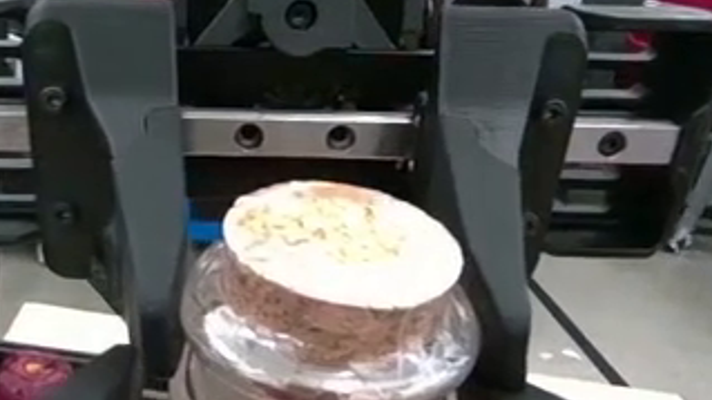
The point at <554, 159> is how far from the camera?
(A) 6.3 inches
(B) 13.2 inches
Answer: (A) 6.3 inches
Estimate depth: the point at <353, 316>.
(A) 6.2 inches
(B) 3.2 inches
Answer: (B) 3.2 inches
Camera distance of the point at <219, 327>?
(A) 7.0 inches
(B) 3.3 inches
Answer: (B) 3.3 inches
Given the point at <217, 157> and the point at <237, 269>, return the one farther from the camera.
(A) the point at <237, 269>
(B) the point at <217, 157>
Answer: (B) the point at <217, 157>
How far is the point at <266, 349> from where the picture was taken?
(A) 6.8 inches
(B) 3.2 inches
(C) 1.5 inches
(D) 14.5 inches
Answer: (B) 3.2 inches
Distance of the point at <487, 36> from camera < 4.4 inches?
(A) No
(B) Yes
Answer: (A) No
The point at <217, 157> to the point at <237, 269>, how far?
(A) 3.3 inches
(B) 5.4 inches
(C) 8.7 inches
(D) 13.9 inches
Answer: (A) 3.3 inches
